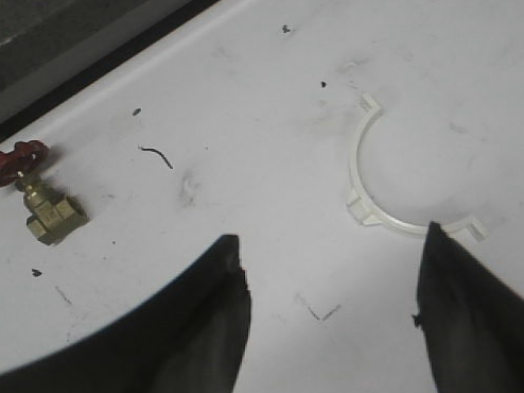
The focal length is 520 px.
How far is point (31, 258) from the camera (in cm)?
40.8
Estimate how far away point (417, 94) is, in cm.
44.4
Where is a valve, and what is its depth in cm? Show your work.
Position in the image: (57, 214)
Edges: (13, 150), (63, 237)
Apparent span = sqrt((63 - 13)**2 + (237 - 150)**2) = 100 px
Actual span ~ 7.5 cm
Distance from the camera = focal length * actual span / apparent span = 520 * 7.5 / 100 = 39.0 cm
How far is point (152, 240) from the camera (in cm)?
41.0
